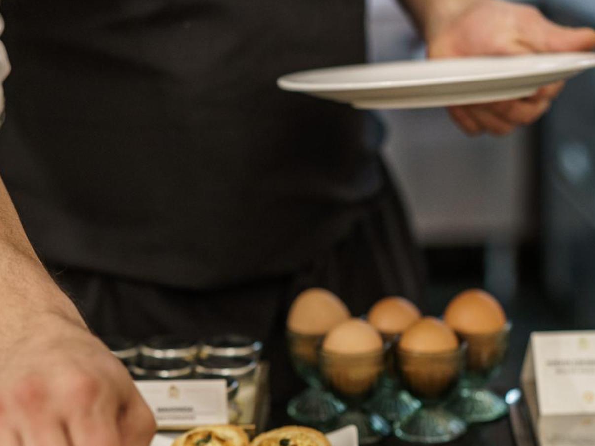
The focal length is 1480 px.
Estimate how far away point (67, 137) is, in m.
1.357
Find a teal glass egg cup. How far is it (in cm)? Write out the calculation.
Pixel: (479, 377)
Edge pixels: (471, 424), (489, 333)
Apparent span = sqrt((489 - 471)^2 + (424 - 333)^2) = 93 px
True span ≈ 7.7 cm
Distance = focal length * true span / apparent span = 1480 * 7.7 / 93 = 122.5 cm
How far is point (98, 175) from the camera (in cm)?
137.1
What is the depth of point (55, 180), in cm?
138.0
